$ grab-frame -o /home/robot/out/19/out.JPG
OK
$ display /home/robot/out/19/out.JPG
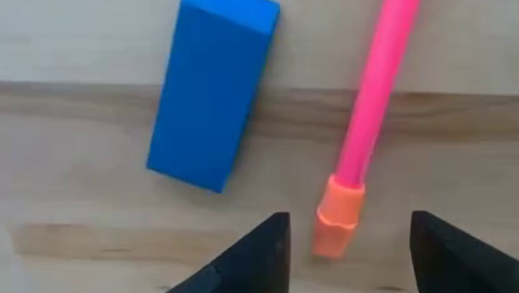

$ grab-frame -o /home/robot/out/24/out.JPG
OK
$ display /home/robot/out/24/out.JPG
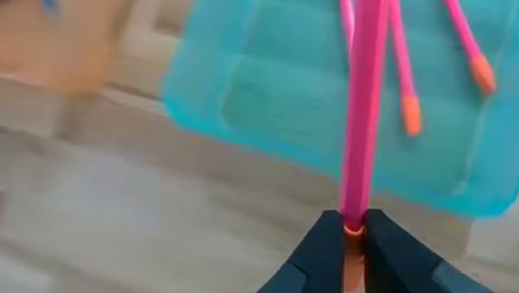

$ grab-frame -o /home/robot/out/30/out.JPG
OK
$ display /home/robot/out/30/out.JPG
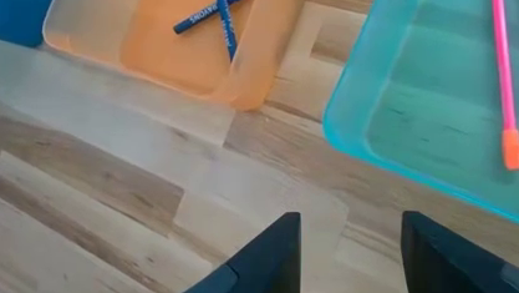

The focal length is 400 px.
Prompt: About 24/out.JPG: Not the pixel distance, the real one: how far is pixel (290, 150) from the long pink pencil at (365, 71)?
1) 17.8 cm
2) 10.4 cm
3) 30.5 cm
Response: 1)

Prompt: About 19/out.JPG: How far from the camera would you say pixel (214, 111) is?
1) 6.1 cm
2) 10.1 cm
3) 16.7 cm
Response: 2)

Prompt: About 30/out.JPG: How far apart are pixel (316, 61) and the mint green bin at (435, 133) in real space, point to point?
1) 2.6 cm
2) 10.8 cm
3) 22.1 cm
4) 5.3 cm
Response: 2)

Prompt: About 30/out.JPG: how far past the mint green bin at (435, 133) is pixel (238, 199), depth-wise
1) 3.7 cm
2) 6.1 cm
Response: 2)

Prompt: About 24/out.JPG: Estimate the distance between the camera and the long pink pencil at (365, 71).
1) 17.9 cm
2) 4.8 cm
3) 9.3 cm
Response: 3)

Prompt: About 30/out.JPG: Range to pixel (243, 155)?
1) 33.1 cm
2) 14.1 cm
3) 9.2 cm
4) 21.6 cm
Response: 1)

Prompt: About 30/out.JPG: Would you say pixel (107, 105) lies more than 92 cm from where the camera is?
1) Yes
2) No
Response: 2)

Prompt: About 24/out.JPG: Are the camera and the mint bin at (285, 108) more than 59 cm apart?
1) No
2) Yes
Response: 1)

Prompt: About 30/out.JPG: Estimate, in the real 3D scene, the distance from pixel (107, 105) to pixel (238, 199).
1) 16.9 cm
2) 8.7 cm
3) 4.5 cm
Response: 1)

